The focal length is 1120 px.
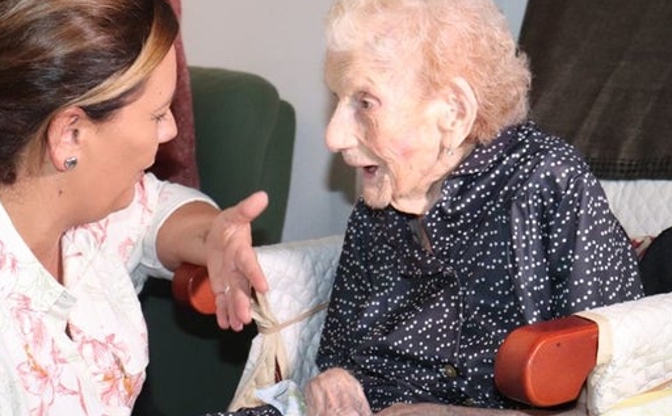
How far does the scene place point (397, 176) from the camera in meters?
1.45

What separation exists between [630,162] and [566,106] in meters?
0.15

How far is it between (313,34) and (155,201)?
3.28ft

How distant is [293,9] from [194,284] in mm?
1266

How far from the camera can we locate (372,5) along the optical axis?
144cm

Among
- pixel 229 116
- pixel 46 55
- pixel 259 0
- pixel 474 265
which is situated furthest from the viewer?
pixel 259 0

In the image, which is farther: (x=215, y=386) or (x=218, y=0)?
(x=218, y=0)

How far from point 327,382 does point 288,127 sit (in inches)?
33.3

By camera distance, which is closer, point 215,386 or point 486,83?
point 486,83

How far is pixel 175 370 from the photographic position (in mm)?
2158

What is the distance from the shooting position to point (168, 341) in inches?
83.9

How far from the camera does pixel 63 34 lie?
1.22 meters

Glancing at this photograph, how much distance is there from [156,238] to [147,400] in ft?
1.71

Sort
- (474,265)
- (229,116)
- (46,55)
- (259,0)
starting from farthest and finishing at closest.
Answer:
(259,0) > (229,116) > (474,265) > (46,55)

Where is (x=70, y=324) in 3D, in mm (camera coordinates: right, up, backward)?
(-341, -150, -1422)

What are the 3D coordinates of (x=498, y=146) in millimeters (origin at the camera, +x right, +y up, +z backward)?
(205, 78, -1423)

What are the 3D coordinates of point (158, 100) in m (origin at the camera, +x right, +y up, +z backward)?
(-0.21, 0.13, -1.32)

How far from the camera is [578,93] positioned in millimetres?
1800

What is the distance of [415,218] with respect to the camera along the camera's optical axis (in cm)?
151

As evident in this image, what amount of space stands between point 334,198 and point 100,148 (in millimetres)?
1269

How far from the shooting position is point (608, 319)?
116 cm

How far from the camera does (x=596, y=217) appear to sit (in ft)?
4.44
